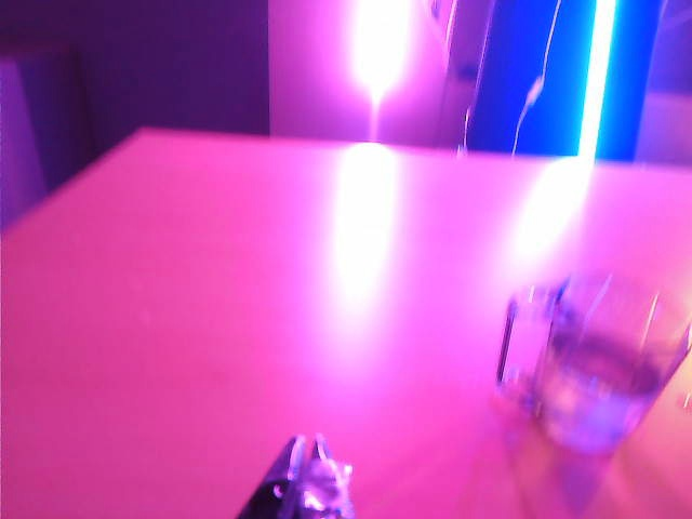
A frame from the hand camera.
Which is nearer to the camera, would you say: the point at (380,384) or the point at (439,133)? The point at (380,384)
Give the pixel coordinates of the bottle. Not in this picture
So is the point at (315,22) further from the camera than 300 centimetres, would you say? (Y/N) N
depth from camera for the mug
No need to be exact. Don't use digits. Thirty centimetres
